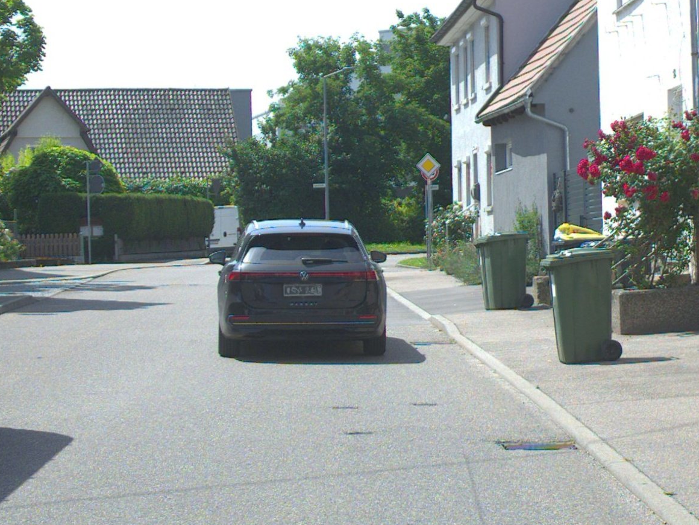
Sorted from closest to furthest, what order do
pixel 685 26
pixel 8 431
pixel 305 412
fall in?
pixel 8 431
pixel 305 412
pixel 685 26

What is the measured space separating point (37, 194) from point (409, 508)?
62936mm

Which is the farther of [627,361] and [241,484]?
[627,361]

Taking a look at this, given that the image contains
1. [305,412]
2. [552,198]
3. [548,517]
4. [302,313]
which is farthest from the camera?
[552,198]

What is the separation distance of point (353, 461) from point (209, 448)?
1101 mm

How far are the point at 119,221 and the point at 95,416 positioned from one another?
177ft

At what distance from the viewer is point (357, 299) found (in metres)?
21.0

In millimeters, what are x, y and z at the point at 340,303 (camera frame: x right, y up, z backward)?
(-92, -413, -20884)

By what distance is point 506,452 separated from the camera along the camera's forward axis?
43.7 ft

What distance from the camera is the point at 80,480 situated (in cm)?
1190

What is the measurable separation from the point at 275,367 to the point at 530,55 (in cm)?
2365

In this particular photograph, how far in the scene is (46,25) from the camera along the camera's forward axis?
47.2 meters

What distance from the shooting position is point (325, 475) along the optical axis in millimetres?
12146

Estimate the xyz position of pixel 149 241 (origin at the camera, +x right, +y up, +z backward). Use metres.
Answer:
(-6.77, 0.73, -69.96)

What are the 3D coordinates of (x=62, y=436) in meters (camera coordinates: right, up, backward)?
(-1.97, -1.19, -14.27)

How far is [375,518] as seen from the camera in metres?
10.4

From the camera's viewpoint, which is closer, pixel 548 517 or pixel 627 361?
pixel 548 517

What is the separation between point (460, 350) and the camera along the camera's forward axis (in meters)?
22.7

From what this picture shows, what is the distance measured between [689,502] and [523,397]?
6.34 meters

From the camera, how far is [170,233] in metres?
72.0

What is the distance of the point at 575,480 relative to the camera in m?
12.0

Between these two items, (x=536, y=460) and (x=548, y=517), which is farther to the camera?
(x=536, y=460)

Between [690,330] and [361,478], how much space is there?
11.5 metres
